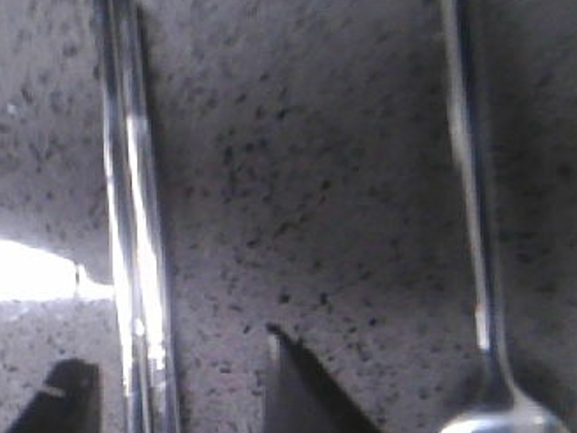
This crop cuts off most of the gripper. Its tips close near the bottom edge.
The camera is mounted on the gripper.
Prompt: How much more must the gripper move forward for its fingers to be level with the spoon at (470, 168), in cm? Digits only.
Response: 8.1

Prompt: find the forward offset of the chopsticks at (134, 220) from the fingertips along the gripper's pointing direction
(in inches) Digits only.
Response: 3.1

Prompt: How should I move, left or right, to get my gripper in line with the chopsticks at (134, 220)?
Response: left

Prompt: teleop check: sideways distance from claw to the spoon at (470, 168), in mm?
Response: 62 to the right

